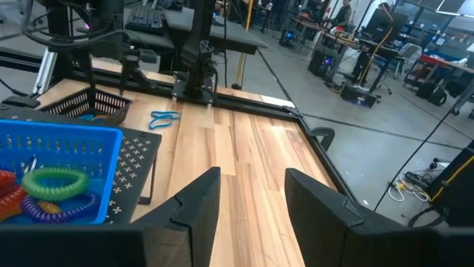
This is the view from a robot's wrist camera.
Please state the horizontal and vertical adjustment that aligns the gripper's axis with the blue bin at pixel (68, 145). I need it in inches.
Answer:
Left 6.6 in, then down 1.3 in
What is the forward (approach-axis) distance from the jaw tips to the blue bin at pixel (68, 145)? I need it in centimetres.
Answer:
11.2 cm
